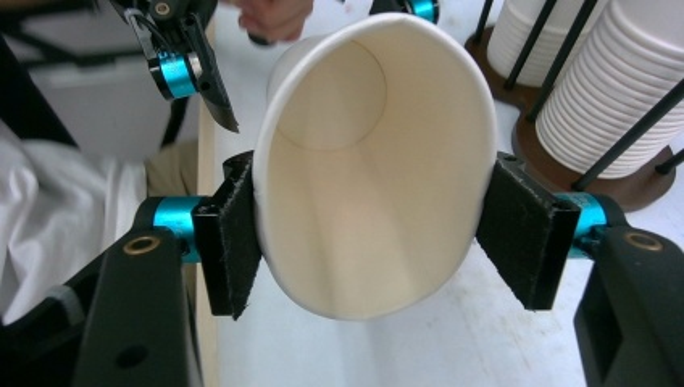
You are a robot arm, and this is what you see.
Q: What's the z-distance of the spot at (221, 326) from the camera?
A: The z-distance from the camera to the spot at (221, 326) is 20.3 cm.
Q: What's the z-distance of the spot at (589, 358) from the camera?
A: The z-distance from the camera to the spot at (589, 358) is 6.9 cm.
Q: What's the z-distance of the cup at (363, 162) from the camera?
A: The z-distance from the camera to the cup at (363, 162) is 15.8 cm.
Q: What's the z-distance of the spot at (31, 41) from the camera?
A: The z-distance from the camera to the spot at (31, 41) is 119.1 cm.
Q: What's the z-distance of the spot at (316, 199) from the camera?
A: The z-distance from the camera to the spot at (316, 199) is 14.0 cm.
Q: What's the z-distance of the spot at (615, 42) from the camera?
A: The z-distance from the camera to the spot at (615, 42) is 18.5 cm.
